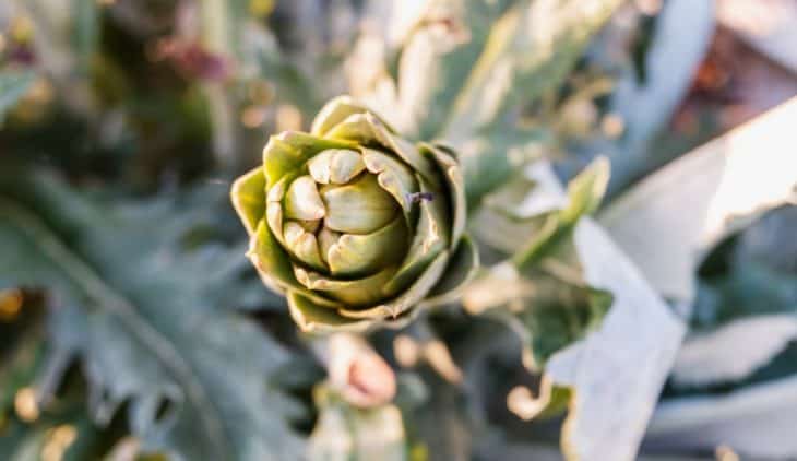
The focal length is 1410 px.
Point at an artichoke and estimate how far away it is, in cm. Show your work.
Pixel: (356, 221)
Edge pixels: (251, 170), (465, 280)
Apparent size = sqrt((465 - 251)^2 + (280 - 170)^2) = 241 px
Physical size: about 8.0 cm
Depth = focal length * physical size / apparent size = 1410 * 8.0 / 241 = 46.8 cm
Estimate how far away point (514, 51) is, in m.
0.580
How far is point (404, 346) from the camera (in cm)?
65.1
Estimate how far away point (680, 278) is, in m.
0.603
